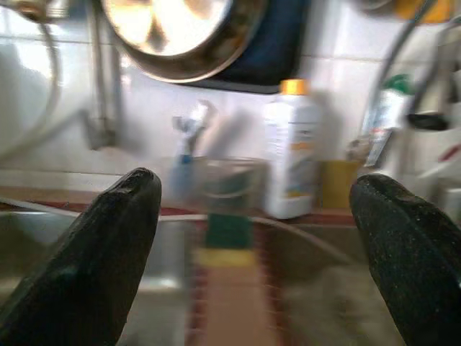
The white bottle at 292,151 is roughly 75 millimetres across.
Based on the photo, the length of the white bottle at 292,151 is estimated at 223 millimetres.
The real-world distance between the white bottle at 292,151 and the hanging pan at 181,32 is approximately 241 millimetres.
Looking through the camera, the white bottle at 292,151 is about 450 millimetres away.
